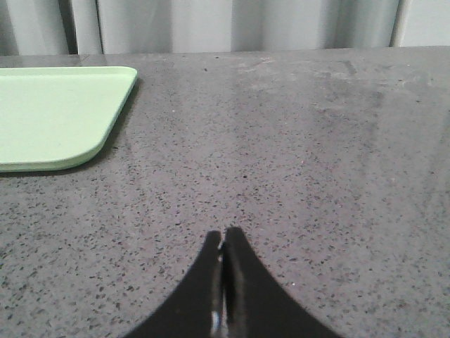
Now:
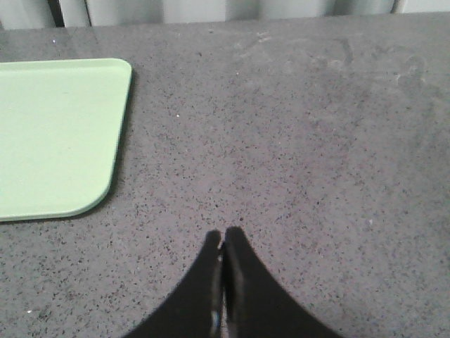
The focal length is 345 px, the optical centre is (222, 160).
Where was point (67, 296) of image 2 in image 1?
[35, 236]
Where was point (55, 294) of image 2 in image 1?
[21, 234]
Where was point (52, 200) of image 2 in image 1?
[37, 159]
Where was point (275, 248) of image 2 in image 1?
[284, 199]
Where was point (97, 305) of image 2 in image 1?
[69, 245]
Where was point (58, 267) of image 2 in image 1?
[31, 212]
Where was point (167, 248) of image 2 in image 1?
[159, 198]
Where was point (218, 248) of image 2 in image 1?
on the gripper
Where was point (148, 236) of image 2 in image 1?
[138, 189]
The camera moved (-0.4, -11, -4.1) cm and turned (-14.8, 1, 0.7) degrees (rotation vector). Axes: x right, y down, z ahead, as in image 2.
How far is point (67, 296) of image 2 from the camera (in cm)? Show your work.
Same point in image 1: (35, 236)
Lens distortion: small
Without the rotation = (35, 236) rotated by (14.8, -1, -0.7) degrees = (32, 148)
Parallax in y = 148 - 296 = -148 px
Pixels from centre = 148 - 160 = -12 px
Depth = (focal length * move down - pixels from centre * move ahead) / parallax = (345 * (-11) - (-12) * (-4.1)) / (-148) = (-3795 - 49.2) / (-148) = -3844.2 / (-148) = 26.0 cm
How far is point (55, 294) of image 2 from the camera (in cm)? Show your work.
Same point in image 1: (21, 234)
Lens distortion: small
Without the rotation = (21, 234) rotated by (14.8, -1, -0.7) degrees = (18, 146)
Parallax in y = 146 - 294 = -148 px
Pixels from centre = 146 - 160 = -14 px
Depth = (focal length * move down - pixels from centre * move ahead) / parallax = (345 * (-11) - (-14) * (-4.1)) / (-148) = (-3795 - 57.4) / (-148) = -3852.4 / (-148) = 26.0 cm
